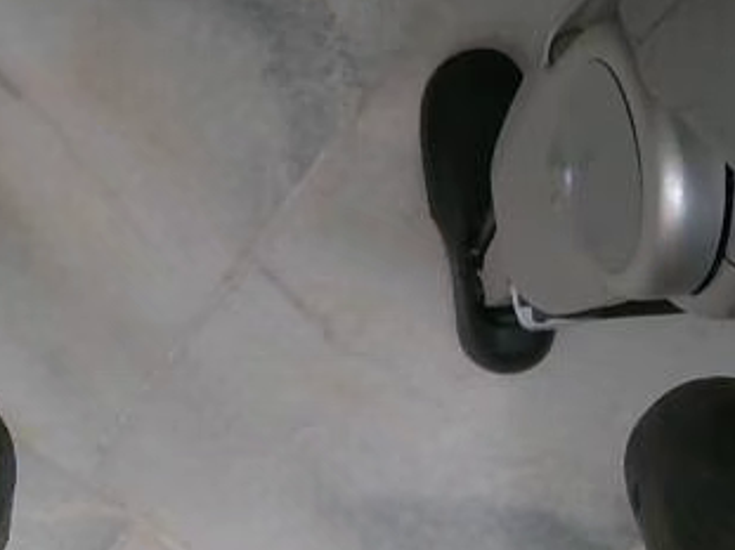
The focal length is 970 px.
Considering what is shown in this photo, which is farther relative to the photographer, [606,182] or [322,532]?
[322,532]

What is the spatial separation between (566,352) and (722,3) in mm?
422

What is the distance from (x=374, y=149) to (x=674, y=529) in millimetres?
507

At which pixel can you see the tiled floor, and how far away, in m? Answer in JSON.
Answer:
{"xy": [86, 180], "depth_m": 0.590}

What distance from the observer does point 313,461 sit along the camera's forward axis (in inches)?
24.14

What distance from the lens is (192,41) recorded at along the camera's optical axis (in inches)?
22.96

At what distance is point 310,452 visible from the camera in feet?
2.010

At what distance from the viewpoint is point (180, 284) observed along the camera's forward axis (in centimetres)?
59.9

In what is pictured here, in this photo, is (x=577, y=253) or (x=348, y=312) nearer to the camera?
(x=577, y=253)

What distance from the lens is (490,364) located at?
59.4 cm

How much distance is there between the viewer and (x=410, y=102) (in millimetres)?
591

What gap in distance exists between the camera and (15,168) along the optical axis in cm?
58.7

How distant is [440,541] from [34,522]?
0.273 meters

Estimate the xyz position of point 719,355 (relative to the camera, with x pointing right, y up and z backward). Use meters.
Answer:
(0.214, -0.051, -0.610)

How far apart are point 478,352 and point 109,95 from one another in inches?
10.80

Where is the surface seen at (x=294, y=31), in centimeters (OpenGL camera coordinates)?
(-4.5, 14.3, -58.5)

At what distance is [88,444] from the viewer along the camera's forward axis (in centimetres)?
60.8

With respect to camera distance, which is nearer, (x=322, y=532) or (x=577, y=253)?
(x=577, y=253)
